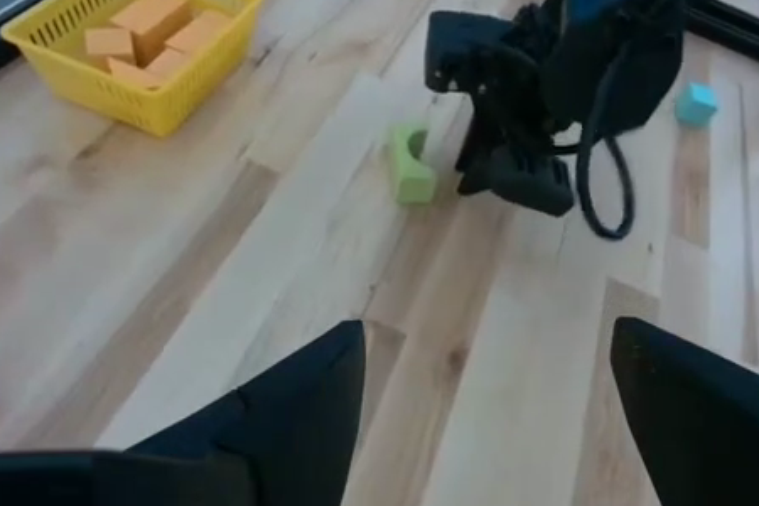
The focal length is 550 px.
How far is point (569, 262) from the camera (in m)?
0.44
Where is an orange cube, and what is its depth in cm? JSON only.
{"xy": [157, 14], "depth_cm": 43.5}
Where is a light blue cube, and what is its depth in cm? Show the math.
Pixel: (697, 102)
Edge pixels: (684, 121), (709, 88)
Size in pixels = √((709 − 684)² + (121 − 88)²) = 41 px
Real size ≈ 4.2 cm
Depth = focal length × real size ÷ size in pixels = 550 × 4.2 ÷ 41 = 56.3 cm
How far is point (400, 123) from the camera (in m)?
0.48
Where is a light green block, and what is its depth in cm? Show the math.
Pixel: (412, 176)
Edge pixels: (406, 124), (416, 203)
Size in pixels = √((416 − 406)² + (203 − 124)²) = 80 px
Real size ≈ 6.5 cm
Depth = focal length × real size ÷ size in pixels = 550 × 6.5 ÷ 80 = 44.7 cm
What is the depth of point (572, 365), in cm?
38.7
